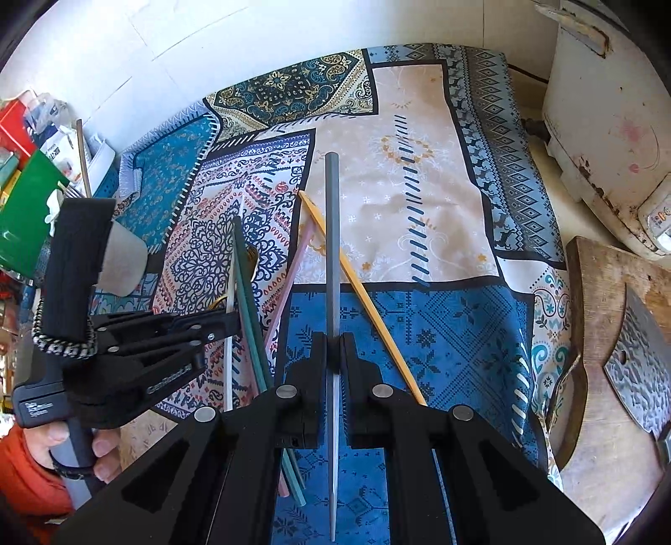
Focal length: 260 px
**Question:** If I'm looking through this camera, how far away is the white cup at pixel [126, 264]?
**Answer:** 24.1cm.

**Question:** If I'm looking through this camera, how far away is pixel [408, 291]?
**Answer:** 18.3cm.

**Question:** If I'm looking through this camera, how far away is the grey chopstick at pixel [331, 260]?
**Answer:** 11.1cm.

**Question:** If I'm looking through this camera, how far away is pixel [301, 479]?
**Answer:** 14.7cm.

